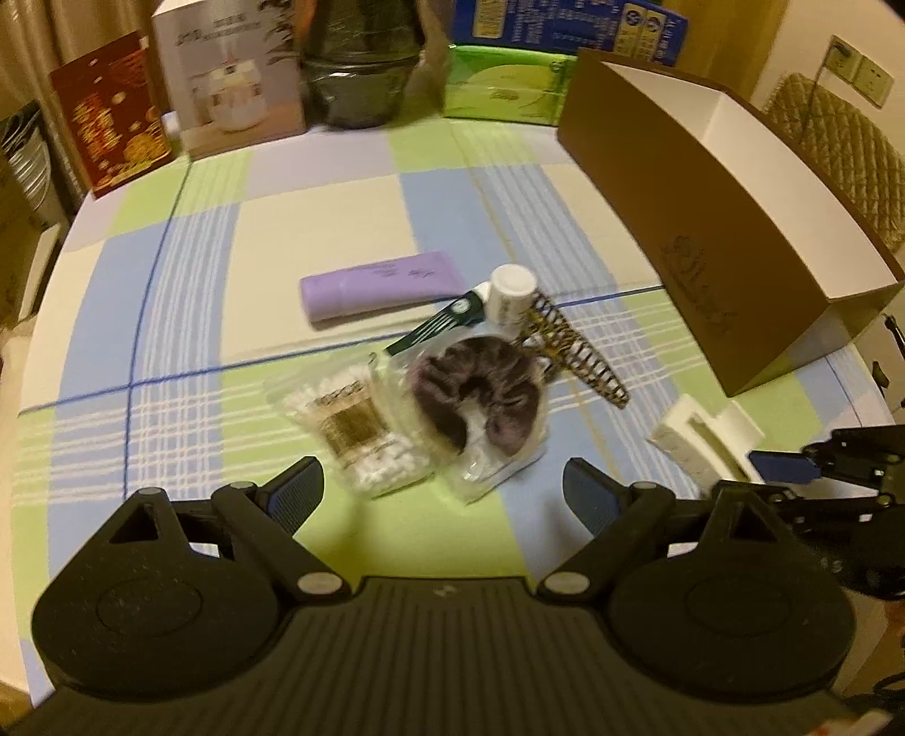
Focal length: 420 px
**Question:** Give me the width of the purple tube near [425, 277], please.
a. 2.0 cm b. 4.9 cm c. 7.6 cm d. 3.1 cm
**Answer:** d

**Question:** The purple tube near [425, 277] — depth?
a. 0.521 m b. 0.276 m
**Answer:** b

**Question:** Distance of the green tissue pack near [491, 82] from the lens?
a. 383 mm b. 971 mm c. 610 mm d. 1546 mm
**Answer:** a

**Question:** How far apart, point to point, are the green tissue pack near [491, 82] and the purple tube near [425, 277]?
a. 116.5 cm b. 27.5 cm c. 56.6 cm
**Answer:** b

